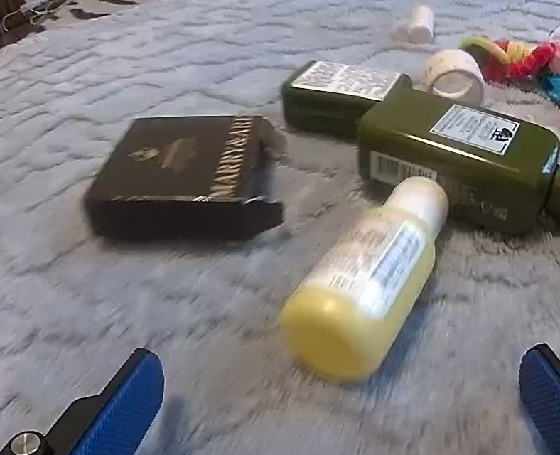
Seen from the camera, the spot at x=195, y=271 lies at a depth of 16.3 cm.
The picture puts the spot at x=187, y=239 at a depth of 17.6 cm.
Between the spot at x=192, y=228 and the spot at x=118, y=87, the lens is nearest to the spot at x=192, y=228.
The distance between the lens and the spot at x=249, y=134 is 19.6 cm.
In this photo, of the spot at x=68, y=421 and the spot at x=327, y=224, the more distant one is the spot at x=327, y=224.
